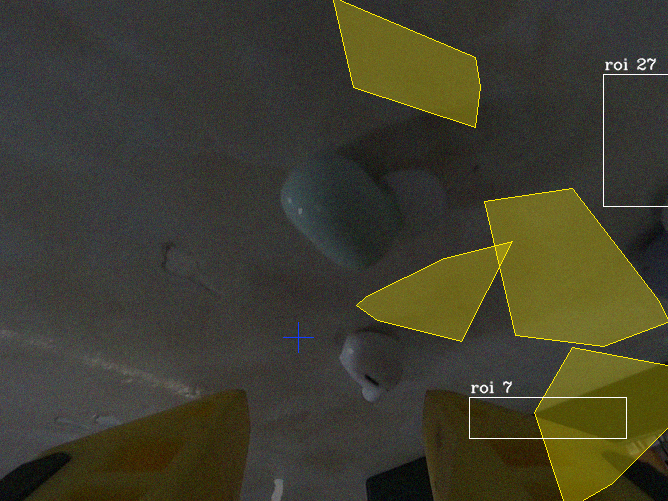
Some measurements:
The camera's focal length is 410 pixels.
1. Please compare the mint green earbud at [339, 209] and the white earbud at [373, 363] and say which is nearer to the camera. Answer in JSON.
{"estimate": "mint green earbud"}
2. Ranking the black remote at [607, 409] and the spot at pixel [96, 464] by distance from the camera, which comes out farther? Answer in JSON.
{"estimate": "black remote at [607, 409]"}
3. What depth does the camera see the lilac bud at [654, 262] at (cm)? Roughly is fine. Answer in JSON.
{"estimate_cm": 9}
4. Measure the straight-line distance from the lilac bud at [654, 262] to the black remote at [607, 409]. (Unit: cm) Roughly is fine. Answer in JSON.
{"estimate_cm": 8}
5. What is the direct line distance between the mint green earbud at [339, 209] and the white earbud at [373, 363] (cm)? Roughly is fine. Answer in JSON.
{"estimate_cm": 5}
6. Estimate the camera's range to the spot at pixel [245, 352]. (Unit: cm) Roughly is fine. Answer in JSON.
{"estimate_cm": 11}
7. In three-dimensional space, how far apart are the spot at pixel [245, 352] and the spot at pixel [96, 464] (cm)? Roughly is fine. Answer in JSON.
{"estimate_cm": 5}
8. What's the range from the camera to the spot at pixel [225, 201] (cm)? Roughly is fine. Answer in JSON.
{"estimate_cm": 7}
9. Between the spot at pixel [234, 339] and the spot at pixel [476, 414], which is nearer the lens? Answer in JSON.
{"estimate": "spot at pixel [476, 414]"}
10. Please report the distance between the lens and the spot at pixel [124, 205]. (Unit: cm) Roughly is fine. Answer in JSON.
{"estimate_cm": 7}
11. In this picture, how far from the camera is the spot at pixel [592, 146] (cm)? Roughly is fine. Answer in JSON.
{"estimate_cm": 7}
